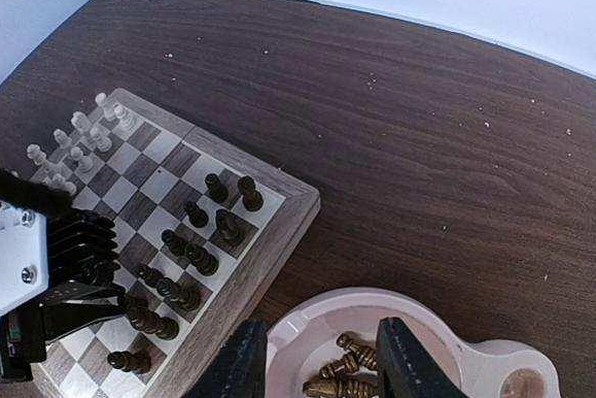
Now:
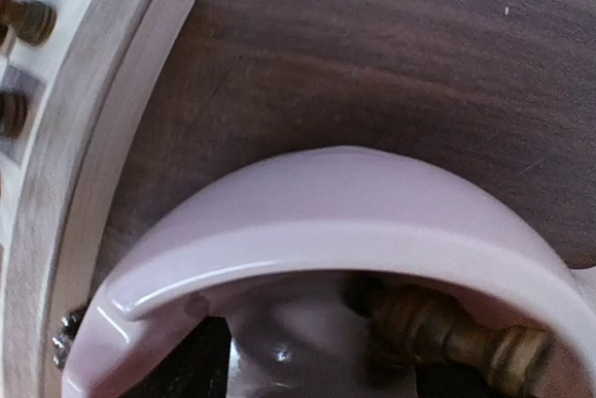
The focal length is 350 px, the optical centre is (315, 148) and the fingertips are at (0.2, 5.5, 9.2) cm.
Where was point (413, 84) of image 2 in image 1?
[401, 255]
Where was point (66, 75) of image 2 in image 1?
[270, 228]
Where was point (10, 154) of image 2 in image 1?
[230, 252]
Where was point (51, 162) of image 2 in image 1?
[259, 260]
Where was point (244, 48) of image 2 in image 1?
[339, 235]
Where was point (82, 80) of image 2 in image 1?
[280, 232]
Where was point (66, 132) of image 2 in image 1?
[270, 250]
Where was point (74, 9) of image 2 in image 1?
[274, 202]
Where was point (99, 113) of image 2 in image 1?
[286, 246]
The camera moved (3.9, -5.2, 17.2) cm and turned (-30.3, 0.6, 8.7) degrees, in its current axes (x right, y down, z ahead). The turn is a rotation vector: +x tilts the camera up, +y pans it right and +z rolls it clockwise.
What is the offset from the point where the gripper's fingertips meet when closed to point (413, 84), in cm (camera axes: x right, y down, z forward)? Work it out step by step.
Match in image 1: (401, 255)
Lens distortion: too large to triangulate
Depth by eye ~ 10.3 cm
Right of the camera ~ 3.0 cm
Down from the camera ~ -2.0 cm
Offset = (right, down, depth) - fingertips = (3.0, -2.0, 10.3) - (0.2, 5.5, 9.2) = (2.8, -7.5, 1.1) cm
Between the fingers? no
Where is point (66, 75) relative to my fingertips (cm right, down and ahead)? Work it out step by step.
Match in image 1: (270, 228)
Lens distortion: too large to triangulate
Depth by eye ~ 8.8 cm
Right of the camera ~ -7.7 cm
Down from the camera ~ -2.3 cm
Offset = (right, down, depth) - fingertips = (-7.7, -2.3, 8.8) - (0.2, 5.5, 9.2) = (-7.9, -7.8, -0.4) cm
Between the fingers? no
